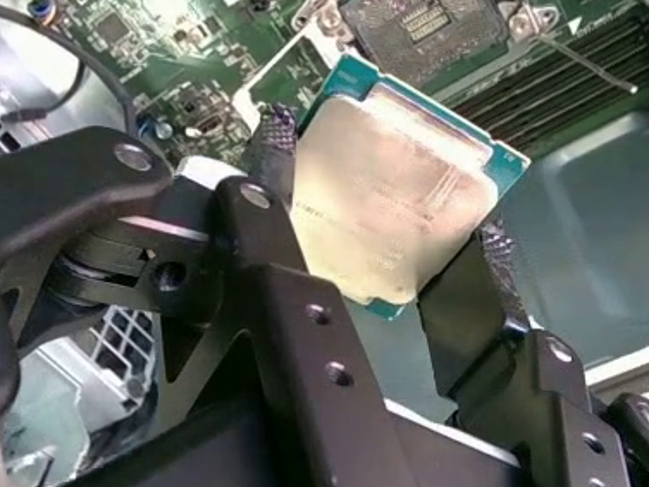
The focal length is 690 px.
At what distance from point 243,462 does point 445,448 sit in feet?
0.097

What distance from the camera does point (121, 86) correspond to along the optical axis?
0.316 m

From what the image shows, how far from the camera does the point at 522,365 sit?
117 mm

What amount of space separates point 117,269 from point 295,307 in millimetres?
31

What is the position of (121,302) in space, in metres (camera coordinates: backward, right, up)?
(-0.103, -0.031, -0.009)

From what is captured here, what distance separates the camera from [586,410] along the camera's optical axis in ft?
0.351

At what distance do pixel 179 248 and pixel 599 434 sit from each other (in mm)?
67

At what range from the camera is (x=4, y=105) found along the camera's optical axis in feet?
1.134

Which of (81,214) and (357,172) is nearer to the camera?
(81,214)

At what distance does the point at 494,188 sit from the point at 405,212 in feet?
0.063

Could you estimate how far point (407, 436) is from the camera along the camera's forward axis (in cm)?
8.5

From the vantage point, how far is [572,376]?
0.115 metres

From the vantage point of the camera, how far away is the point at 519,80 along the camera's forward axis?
12.50 inches

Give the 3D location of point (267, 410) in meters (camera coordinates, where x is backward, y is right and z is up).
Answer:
(-0.076, -0.006, -0.019)

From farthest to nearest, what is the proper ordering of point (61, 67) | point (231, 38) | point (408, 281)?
point (61, 67), point (231, 38), point (408, 281)

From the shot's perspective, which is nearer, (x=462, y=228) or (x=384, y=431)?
(x=384, y=431)

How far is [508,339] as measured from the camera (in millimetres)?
127

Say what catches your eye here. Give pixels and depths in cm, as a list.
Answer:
- cpu (408, 193): 14.3 cm
